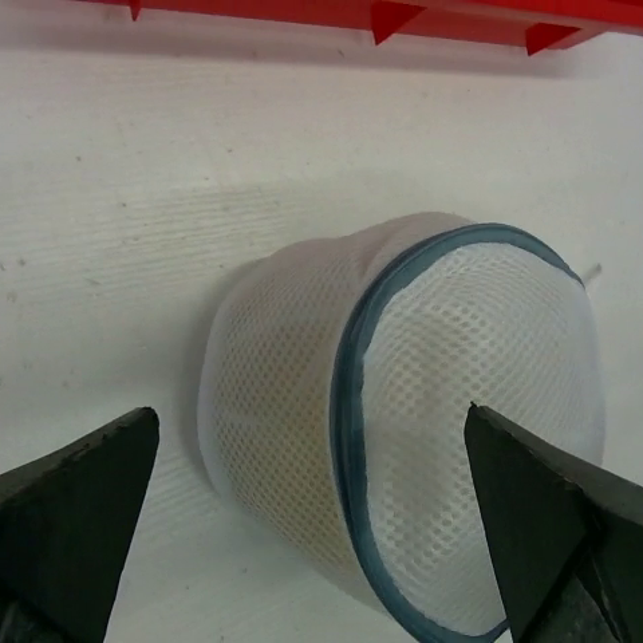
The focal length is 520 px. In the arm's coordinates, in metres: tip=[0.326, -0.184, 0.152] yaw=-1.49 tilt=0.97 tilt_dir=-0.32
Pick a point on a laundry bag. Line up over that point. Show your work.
Laundry bag: pixel (446, 403)
Where the gripper would land: (203, 378)
Error right in the image ≈ 0.049 m
Error up in the image ≈ -0.001 m
Image right, in the arm's axes = (cos(yaw), sin(yaw)) = (cos(-1.49), sin(-1.49)) = (0.081, -0.997)
Image up, in the arm's axes = (-sin(yaw), cos(yaw)) = (0.997, 0.081)
Move = error right × image right + error up × image up = 0.049 × (0.081, -0.997) + (-0.001) × (0.997, 0.081) = (0.003, -0.049) m
New position = tip + move = (0.326, -0.184) + (0.003, -0.049) = (0.329, -0.233) m
Distance to move = √(0.003² + (-0.049)²) = 0.049 m
Lined up already (within 0.02 m)? 0.049 ≥ 0.02, so no
